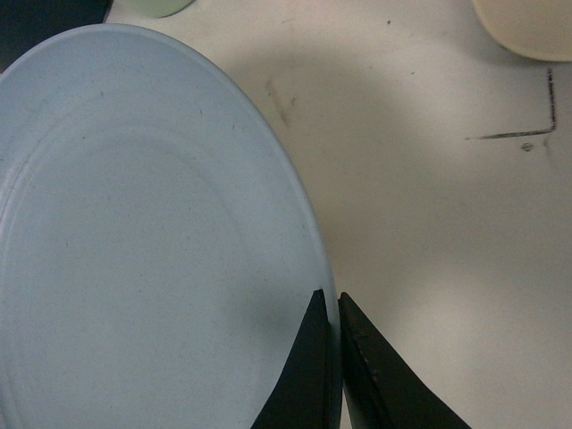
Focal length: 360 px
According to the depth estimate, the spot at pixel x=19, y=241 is 180 mm from the camera.
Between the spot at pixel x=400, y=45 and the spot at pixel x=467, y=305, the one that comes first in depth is the spot at pixel x=467, y=305.
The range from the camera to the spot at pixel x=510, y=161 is 188 mm.
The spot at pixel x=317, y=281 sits 104 mm from the camera.
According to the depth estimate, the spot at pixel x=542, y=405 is 163 mm from the camera.
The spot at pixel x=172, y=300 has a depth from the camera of 136 mm.
